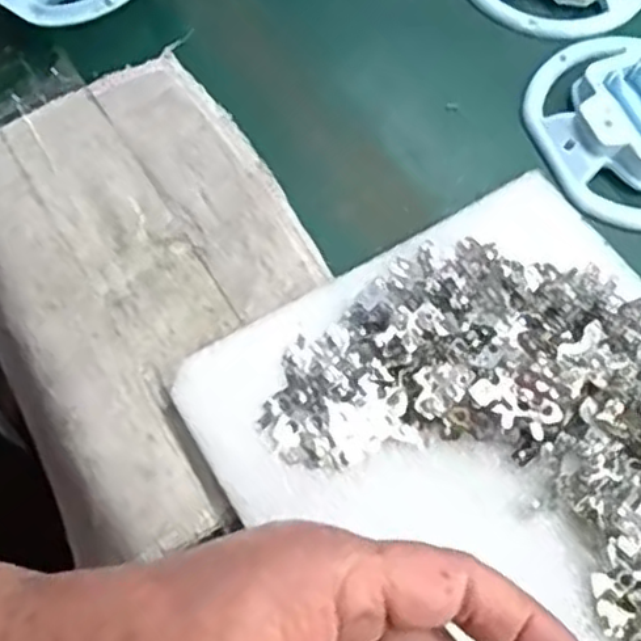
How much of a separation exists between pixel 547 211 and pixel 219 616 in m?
0.218

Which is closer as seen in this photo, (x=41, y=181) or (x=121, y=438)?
(x=121, y=438)

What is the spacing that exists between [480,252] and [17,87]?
234mm

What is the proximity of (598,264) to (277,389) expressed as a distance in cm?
13.9

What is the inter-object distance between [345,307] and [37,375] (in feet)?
0.412

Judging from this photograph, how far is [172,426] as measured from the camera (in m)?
0.336

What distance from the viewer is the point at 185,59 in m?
0.409

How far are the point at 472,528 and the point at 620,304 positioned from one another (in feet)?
0.344

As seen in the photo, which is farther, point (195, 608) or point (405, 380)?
point (405, 380)

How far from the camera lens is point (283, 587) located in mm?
239

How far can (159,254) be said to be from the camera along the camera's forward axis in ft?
1.199

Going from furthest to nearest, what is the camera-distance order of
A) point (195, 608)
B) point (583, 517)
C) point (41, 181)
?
point (41, 181)
point (583, 517)
point (195, 608)

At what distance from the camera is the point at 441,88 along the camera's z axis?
41.1 centimetres

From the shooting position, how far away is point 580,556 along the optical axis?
12.52 inches

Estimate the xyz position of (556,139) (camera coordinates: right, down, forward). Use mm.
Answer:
(108, -83, 389)

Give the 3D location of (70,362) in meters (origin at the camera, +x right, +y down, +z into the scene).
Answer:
(-0.099, 0.016, 0.350)

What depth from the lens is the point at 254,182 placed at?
1.248 feet

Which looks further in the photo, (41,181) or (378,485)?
(41,181)

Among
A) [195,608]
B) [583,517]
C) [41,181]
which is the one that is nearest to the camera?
[195,608]

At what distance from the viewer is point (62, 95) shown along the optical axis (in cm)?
40.5

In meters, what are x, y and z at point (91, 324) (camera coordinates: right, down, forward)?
(-0.092, 0.001, 0.354)

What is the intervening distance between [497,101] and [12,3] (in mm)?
242

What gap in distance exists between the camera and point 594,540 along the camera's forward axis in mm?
318
